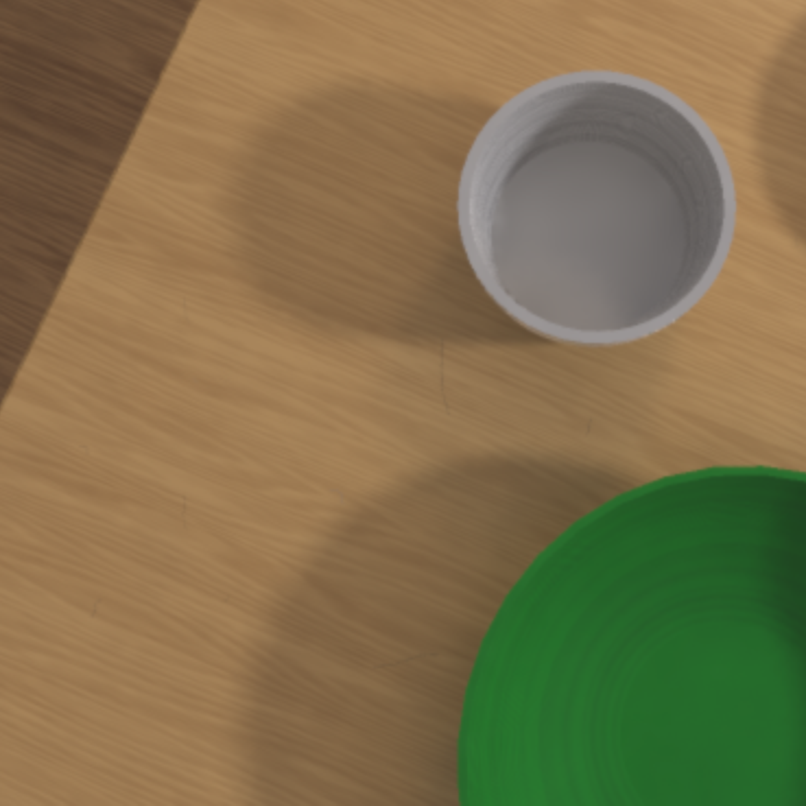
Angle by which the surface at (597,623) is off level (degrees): 33 degrees
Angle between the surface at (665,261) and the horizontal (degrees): 0 degrees
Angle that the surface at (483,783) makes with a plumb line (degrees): 24 degrees
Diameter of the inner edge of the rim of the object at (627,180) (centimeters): 9cm
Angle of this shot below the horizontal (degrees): 84 degrees
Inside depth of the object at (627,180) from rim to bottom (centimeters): 6cm
